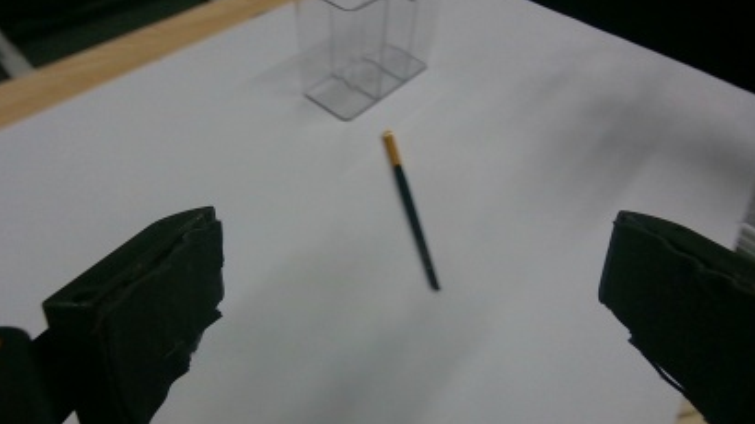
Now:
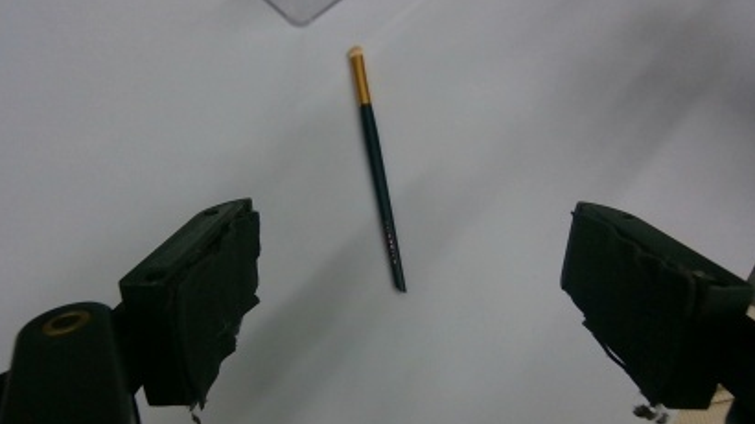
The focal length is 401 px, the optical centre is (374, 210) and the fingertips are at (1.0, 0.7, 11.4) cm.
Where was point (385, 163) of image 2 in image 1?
[415, 203]
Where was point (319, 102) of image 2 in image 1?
[359, 170]
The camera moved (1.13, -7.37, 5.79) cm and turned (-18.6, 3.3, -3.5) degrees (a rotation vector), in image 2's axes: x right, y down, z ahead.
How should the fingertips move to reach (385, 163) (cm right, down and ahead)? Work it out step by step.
Same point in image 1: (415, 203)
Lens distortion: small
With the camera's turn undone = (415, 203) rotated by (18.6, -3.3, 3.5) degrees = (398, 70)
Shift in y = 70 - 163 = -93 px
Pixels from centre = 70 - 210 = -140 px
Depth = (focal length × move down - pixels from centre × move ahead) / shift = (401 × (-7.37) - (-140) × 5.79) / (-93) = (-2955.37 - (-810.6)) / (-93) = -2144.77 / (-93) = 23.1 cm
Right of the camera = (x - centre x) × depth / focal length = (385 - 374) × 23.1 / 401 = 0.6 cm
Down from the camera = (y - centre y) × depth / focal length = (163 - 210) × 23.1 / 401 = -2.7 cm
Offset = (right, down, depth) - fingertips = (0.6, -2.7, 23.1) - (1.0, 0.7, 11.4) = (-0.4, -3.4, 11.7) cm
Between the fingers? no
